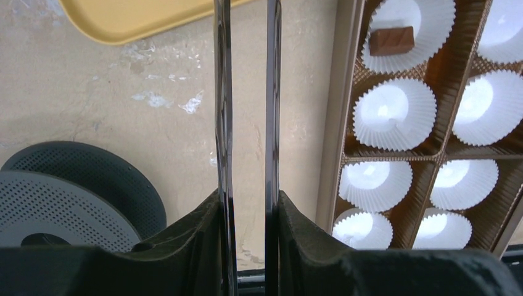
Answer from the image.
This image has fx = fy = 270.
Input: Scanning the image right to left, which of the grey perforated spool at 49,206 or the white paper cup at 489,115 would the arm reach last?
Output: the grey perforated spool
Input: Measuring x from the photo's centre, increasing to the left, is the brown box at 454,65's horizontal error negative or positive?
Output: negative
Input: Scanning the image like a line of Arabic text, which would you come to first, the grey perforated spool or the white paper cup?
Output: the white paper cup
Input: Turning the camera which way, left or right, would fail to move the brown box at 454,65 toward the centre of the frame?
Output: left
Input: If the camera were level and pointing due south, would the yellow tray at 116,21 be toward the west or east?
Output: east
